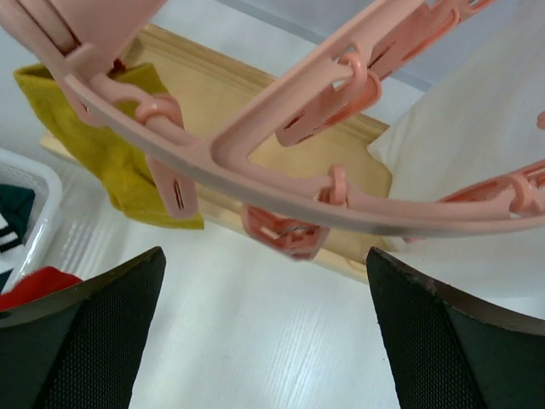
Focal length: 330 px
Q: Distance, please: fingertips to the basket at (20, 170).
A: ~38.8 centimeters
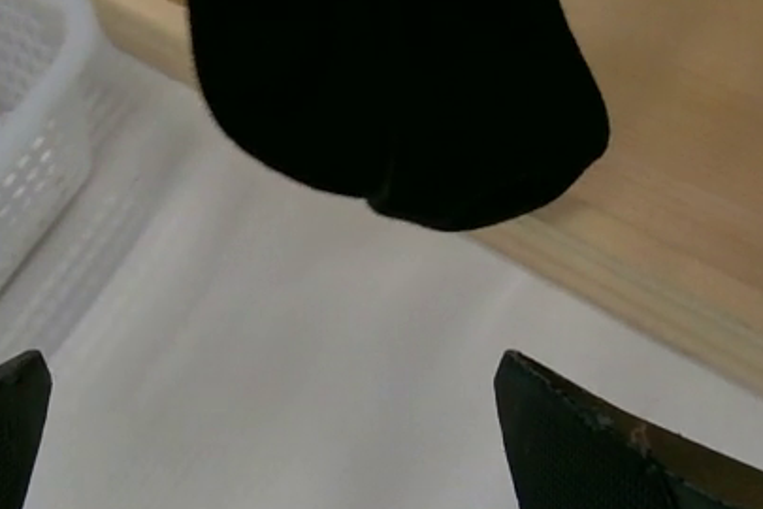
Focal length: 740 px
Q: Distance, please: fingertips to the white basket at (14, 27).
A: ~28.1 centimeters
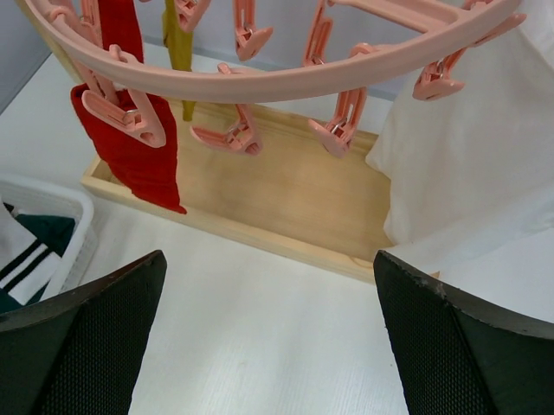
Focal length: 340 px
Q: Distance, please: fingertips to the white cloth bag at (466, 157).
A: ~26.6 centimeters
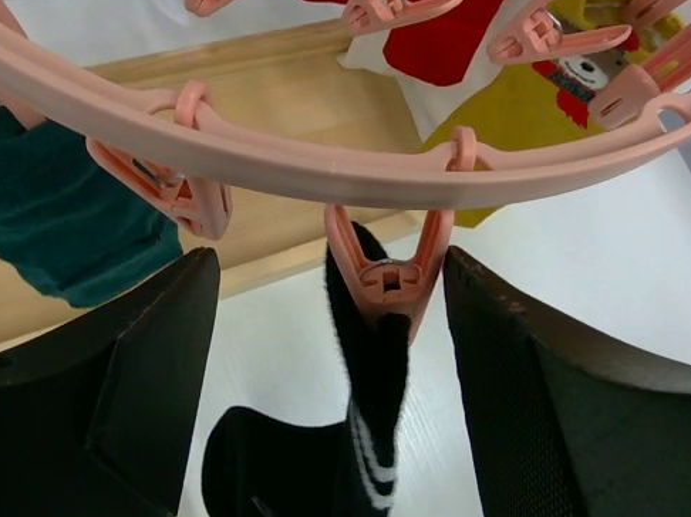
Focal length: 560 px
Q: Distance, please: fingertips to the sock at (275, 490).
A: ~20.4 centimeters
